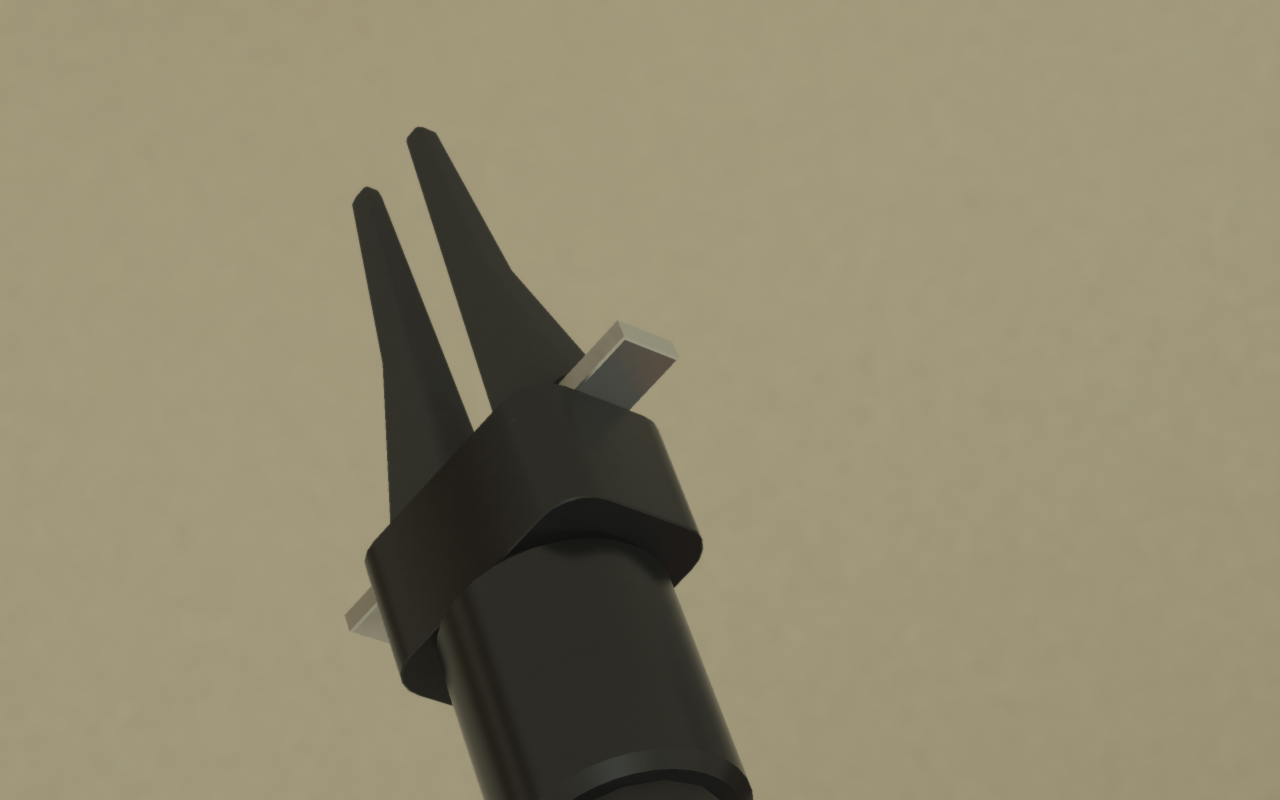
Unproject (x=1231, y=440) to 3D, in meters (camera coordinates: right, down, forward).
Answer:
(0.317, 0.022, 2.052)

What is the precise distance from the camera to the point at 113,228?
6.602 feet

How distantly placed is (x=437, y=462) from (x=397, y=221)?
3.891 feet

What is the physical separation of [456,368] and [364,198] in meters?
1.068

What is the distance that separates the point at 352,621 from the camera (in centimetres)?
87.4

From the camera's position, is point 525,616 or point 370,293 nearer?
point 525,616

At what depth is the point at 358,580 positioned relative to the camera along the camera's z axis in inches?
75.26

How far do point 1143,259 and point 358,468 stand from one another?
46.5 centimetres

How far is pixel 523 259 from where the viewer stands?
6.707 ft

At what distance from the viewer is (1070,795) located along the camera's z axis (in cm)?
190.7

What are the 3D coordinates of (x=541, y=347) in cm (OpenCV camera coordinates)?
(-2.2, -1.2, 85.1)

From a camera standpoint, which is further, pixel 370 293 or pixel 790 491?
pixel 790 491

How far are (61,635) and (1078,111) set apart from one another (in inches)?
26.40

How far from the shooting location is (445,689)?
84.2 cm

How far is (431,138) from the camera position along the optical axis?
919 mm

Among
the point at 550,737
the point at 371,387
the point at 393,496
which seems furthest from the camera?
the point at 371,387

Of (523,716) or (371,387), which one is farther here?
(371,387)

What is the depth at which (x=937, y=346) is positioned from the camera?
6.745ft

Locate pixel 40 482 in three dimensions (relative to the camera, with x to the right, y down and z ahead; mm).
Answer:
(-299, 41, 1914)

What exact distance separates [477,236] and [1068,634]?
1.113m

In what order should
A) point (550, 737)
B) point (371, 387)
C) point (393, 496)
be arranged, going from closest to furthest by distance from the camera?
point (550, 737)
point (393, 496)
point (371, 387)

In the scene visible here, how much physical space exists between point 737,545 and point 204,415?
0.280 m

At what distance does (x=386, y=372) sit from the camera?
0.896m
